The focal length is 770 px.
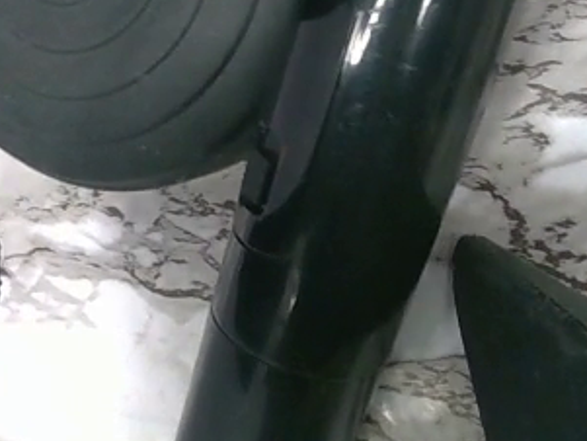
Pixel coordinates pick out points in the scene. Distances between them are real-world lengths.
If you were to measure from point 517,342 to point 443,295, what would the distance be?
0.042 metres

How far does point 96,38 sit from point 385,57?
65 mm

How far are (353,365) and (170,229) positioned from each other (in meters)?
0.061

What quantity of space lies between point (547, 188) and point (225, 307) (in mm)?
65

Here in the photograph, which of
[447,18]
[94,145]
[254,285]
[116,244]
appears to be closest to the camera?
[447,18]

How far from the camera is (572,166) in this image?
0.145 m

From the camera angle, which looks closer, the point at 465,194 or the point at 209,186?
the point at 465,194

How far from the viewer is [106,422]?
0.198m

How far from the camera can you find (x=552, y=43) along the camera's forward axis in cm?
14.1

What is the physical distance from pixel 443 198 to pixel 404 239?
0.010m

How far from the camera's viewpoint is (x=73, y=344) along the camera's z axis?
0.197 m

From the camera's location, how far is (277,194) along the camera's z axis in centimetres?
13.0

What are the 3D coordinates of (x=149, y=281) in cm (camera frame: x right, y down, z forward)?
(-3.5, 1.5, 18.4)

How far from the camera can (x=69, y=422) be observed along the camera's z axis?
20.2 cm

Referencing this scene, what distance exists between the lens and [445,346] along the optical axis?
161 mm

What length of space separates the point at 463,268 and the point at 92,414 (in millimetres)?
107

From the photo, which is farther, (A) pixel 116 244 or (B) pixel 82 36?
(A) pixel 116 244

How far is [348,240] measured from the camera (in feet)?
0.416

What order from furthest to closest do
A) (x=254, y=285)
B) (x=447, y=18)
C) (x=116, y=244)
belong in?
(x=116, y=244) > (x=254, y=285) > (x=447, y=18)

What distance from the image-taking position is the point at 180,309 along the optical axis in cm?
18.3

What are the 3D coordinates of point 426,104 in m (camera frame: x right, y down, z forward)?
(0.021, -0.018, 0.120)

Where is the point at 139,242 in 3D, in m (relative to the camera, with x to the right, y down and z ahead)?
(-0.037, 0.005, 0.183)

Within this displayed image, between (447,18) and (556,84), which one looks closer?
(447,18)
